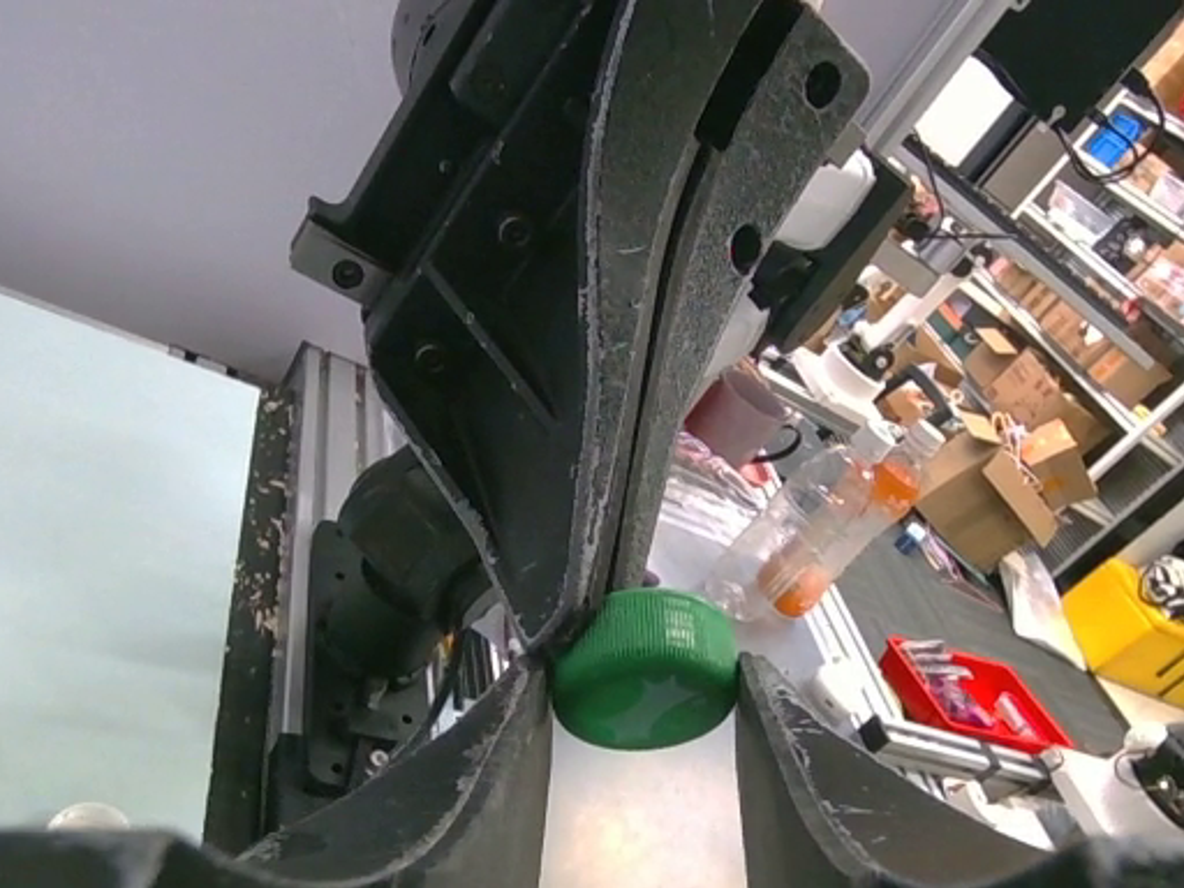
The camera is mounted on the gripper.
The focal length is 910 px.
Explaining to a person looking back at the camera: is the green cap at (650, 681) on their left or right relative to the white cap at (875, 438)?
right
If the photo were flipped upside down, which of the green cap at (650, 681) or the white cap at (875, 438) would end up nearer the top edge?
the green cap
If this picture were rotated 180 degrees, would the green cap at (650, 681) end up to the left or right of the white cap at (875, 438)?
right
